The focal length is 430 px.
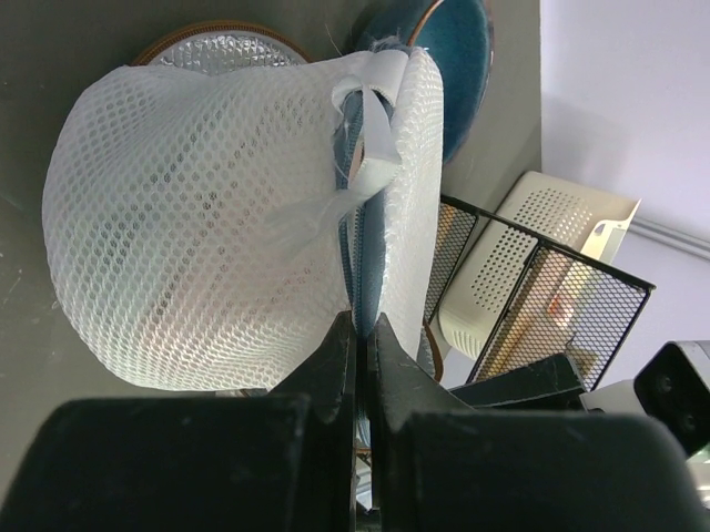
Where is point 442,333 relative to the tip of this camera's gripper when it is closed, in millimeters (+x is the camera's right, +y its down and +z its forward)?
(149, 103, 652)

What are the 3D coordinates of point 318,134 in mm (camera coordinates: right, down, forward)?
(-14, -44, 144)

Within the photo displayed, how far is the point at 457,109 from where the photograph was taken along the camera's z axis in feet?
1.225

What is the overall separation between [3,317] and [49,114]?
101 millimetres

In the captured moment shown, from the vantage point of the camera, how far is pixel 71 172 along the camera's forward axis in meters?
0.155

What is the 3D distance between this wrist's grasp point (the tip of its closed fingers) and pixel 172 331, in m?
0.069

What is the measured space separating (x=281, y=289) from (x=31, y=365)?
0.175 meters

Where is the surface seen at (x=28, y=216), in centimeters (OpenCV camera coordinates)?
(-15.4, -2.3, 19.8)

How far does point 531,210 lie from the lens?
74.5 cm

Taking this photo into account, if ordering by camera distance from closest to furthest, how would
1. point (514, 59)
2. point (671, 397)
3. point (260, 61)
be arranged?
point (671, 397) → point (260, 61) → point (514, 59)

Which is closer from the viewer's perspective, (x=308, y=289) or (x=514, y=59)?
(x=308, y=289)

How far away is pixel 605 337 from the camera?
14.11 inches

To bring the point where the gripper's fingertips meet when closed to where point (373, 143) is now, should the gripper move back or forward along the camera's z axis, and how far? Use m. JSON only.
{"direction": "back", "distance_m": 0.025}

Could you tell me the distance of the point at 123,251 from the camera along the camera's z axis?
15.0 centimetres

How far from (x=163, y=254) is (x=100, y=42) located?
0.115 m

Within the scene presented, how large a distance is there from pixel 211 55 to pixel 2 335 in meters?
0.176

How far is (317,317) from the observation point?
15.0 cm

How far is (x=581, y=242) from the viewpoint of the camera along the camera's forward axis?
687 mm

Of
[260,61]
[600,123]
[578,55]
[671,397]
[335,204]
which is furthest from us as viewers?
[600,123]

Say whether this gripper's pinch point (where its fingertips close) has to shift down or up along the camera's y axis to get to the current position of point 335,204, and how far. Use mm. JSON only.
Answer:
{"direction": "up", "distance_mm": 39}

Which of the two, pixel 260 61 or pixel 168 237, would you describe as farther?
pixel 260 61

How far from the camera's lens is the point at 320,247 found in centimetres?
14.7

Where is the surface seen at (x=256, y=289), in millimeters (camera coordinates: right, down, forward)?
(-36, 8, 151)

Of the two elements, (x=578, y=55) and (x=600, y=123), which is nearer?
(x=578, y=55)

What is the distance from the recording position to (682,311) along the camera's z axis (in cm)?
86.4

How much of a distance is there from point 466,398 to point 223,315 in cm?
13.0

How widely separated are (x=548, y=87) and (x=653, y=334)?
0.544 m
